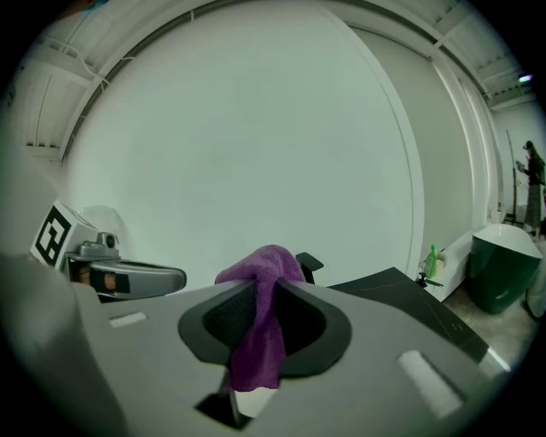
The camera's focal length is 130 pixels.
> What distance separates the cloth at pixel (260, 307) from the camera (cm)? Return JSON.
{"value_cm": 10.2}
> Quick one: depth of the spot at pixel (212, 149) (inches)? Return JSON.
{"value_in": 15.7}
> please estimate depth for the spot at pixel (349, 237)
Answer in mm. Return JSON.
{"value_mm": 425}
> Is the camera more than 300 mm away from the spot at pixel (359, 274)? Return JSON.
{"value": true}
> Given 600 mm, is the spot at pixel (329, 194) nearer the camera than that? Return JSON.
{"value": true}
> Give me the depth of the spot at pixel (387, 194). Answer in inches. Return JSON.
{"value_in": 15.3}
